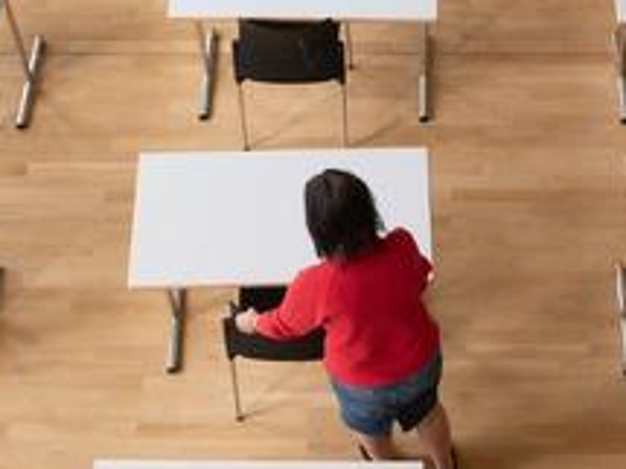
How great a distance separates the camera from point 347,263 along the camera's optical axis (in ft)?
11.4

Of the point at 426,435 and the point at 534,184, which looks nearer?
the point at 426,435

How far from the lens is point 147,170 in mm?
4347

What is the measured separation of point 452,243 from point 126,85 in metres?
1.46

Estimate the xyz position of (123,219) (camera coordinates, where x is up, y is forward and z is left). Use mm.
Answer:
(51, 5093, 691)

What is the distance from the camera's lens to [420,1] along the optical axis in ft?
15.8

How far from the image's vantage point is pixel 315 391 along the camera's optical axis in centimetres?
466

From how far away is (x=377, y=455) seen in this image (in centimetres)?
420

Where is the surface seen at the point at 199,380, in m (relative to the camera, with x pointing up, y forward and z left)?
(-0.49, 4.68, 0.38)

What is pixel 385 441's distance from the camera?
163 inches

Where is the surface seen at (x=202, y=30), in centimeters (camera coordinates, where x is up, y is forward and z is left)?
(78, 542, 43)

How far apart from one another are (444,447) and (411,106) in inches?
63.7

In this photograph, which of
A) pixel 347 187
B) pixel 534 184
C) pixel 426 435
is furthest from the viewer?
pixel 534 184

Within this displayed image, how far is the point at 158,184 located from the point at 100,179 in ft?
3.09

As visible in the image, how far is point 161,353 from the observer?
4752 mm

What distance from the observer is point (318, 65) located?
189 inches

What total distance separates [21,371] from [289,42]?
144 centimetres

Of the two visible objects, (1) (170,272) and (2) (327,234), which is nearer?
(2) (327,234)

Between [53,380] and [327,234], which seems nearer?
[327,234]

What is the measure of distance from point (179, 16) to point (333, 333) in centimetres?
160

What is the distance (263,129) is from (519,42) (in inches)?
43.5

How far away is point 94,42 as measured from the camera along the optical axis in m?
5.62

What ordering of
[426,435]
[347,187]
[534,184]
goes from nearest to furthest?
1. [347,187]
2. [426,435]
3. [534,184]
